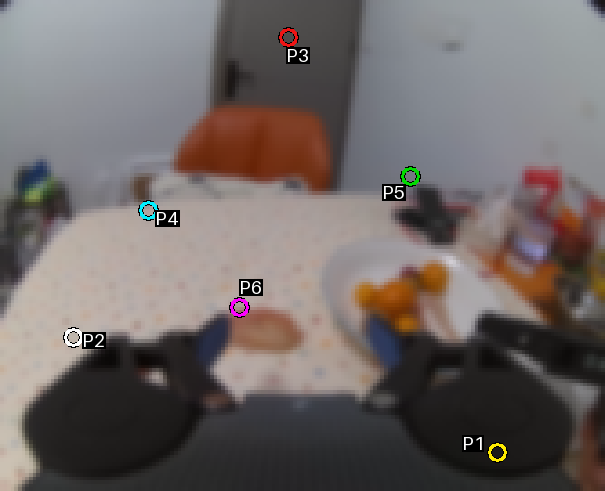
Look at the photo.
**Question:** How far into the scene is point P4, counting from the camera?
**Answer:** 17.8 inches

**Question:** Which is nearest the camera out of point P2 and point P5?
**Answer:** point P2

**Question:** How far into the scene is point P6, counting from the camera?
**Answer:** 10.9 inches

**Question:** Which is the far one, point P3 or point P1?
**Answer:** point P3

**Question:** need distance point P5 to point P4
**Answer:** 46.2 inches

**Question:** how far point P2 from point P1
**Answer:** 12.3 inches

